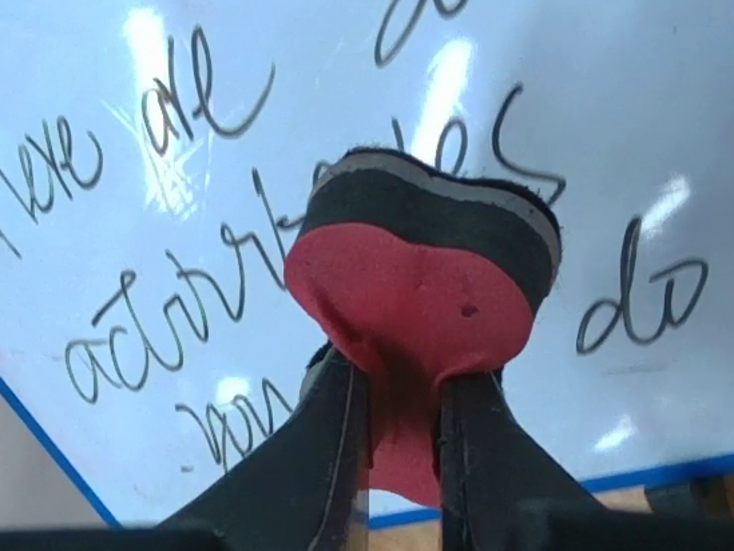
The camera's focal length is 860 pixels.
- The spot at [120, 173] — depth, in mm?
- about 247 millimeters
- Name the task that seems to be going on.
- Wiping writing off a whiteboard
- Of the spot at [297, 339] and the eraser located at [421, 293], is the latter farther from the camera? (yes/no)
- no
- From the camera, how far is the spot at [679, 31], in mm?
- about 172 millimeters
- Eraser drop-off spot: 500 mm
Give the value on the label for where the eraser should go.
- 500 mm
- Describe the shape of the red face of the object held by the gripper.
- It is a rounded shape with two lobes and a pinched-in middle.
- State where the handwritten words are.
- The handwritten words are on the whiteboard.
